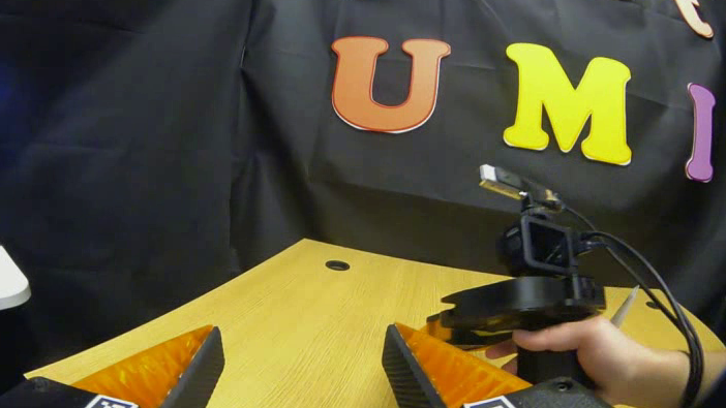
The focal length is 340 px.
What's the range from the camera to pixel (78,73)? Pixel (78,73) sits about 40.9 cm away.
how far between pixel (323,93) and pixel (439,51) My estimate is 32.8 cm.
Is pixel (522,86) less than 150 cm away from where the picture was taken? Yes.
